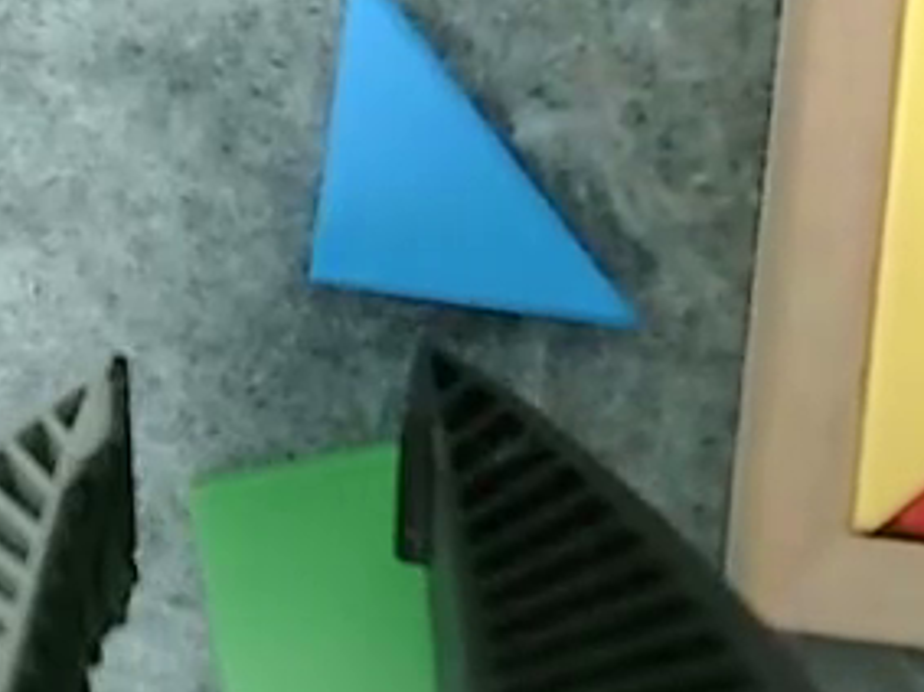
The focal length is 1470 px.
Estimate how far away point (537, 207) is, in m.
0.154
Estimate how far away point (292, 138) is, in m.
0.164
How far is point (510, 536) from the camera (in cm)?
10.5
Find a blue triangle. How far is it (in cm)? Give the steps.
Position in the image: (432, 217)
Endpoints: (318, 281), (502, 140)
Size in pixels = √((502 − 318)² + (281 − 140)²) = 232 px
Real size ≈ 2.5 cm
Depth = focal length × real size ÷ size in pixels = 1470 × 2.5 ÷ 232 = 15.8 cm
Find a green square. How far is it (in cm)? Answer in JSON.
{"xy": [324, 654], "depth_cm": 15.0}
